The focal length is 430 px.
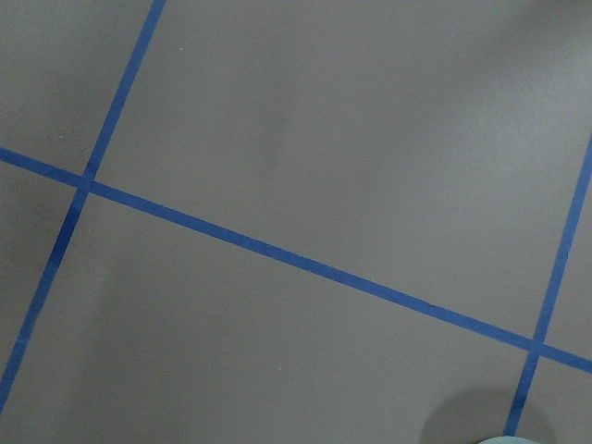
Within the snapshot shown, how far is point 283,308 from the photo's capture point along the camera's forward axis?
0.354m

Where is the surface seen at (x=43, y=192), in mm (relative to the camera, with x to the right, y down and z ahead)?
(-209, -26, 355)

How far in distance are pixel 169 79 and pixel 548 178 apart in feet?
1.098

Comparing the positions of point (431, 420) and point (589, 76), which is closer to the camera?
point (431, 420)

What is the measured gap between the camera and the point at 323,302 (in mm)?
355

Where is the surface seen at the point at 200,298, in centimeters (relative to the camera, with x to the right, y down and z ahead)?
(-7.9, 6.1, 35.3)

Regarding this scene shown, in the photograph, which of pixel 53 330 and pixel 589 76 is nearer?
pixel 53 330

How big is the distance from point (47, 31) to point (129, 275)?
220mm

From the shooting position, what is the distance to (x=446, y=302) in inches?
14.10

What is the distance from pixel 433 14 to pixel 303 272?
0.824 ft

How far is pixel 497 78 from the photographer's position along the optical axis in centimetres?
37.2

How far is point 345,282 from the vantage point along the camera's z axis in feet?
1.171

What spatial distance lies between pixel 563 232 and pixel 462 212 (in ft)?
0.292

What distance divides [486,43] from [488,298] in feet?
0.721

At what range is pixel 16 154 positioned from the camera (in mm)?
357

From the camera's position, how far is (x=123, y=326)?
350mm

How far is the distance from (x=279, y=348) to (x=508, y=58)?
317 millimetres

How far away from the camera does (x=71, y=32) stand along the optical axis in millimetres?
365

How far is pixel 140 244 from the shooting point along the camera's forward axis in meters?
0.355

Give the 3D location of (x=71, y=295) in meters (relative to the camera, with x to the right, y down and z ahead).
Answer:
(-0.183, 0.059, 0.350)
